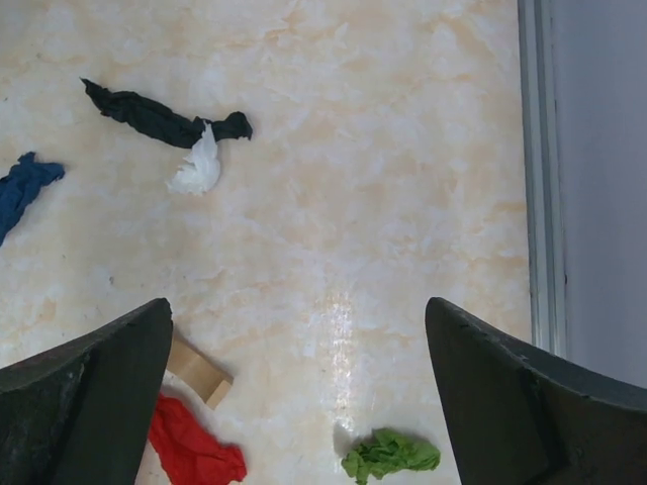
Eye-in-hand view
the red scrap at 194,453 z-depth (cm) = 35
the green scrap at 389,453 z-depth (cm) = 37
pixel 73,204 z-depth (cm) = 37
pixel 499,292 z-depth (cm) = 41
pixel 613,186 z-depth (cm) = 39
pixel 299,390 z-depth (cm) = 38
